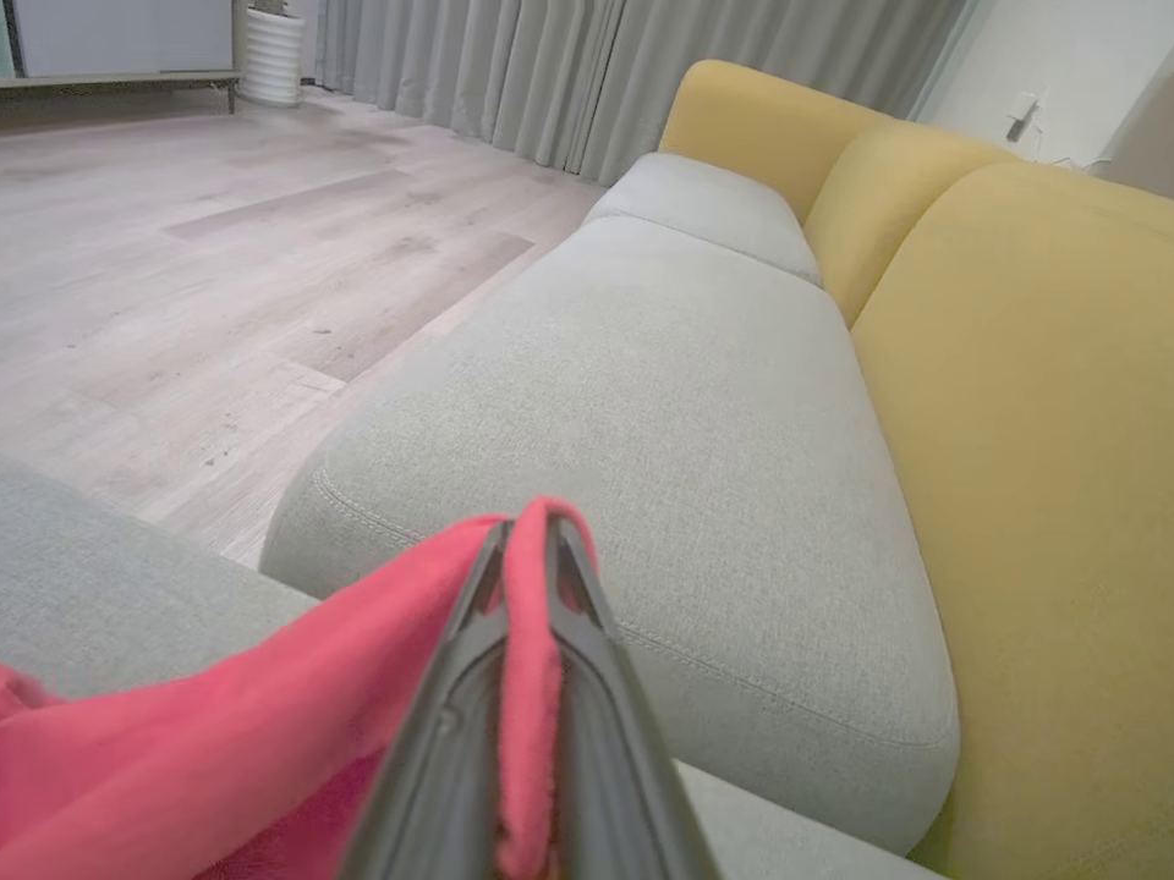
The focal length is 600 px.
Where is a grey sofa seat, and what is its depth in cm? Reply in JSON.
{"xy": [645, 386], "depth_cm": 62.1}
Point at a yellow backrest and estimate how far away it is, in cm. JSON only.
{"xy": [1079, 331], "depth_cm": 54.9}
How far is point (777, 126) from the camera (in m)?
2.107
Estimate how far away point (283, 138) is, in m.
2.350
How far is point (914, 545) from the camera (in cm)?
57.0
